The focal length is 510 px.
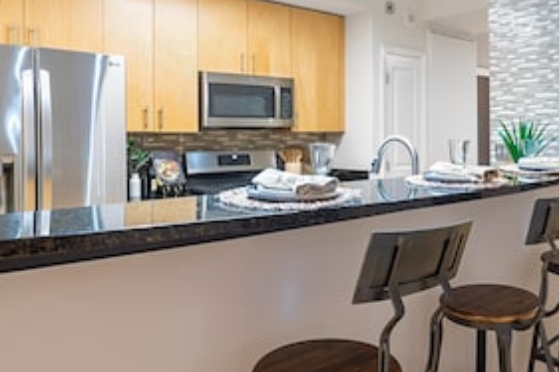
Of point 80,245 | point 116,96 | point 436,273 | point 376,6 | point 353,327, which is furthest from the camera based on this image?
point 376,6

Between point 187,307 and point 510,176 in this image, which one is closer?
point 187,307

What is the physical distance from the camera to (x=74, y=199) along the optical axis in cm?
311

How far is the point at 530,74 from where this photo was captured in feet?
9.38

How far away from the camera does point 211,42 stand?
3.77 meters

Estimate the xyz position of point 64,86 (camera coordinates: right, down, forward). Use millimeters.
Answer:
(-1080, -548, 3018)

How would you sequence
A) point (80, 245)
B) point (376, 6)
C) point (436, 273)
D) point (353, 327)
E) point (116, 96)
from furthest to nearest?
point (376, 6), point (116, 96), point (353, 327), point (436, 273), point (80, 245)

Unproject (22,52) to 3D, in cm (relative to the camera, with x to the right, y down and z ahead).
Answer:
(-123, -69, 289)

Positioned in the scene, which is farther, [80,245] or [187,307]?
[187,307]

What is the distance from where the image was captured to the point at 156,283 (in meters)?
1.29

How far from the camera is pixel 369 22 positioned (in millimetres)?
4231

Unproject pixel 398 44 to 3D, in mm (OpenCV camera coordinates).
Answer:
(1072, -1267, 4391)

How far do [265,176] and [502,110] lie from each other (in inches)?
82.9

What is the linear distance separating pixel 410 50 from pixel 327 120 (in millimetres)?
1034

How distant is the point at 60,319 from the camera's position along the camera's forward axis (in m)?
1.19

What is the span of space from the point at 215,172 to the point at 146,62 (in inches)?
37.1

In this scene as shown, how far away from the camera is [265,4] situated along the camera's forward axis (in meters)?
3.97

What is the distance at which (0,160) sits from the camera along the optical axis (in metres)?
2.85

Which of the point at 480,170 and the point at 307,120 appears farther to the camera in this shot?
the point at 307,120

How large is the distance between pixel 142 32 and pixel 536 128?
2562 mm

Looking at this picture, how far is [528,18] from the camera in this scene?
2.85 meters

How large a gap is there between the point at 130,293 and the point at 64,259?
24 cm

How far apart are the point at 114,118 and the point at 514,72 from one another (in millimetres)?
2392
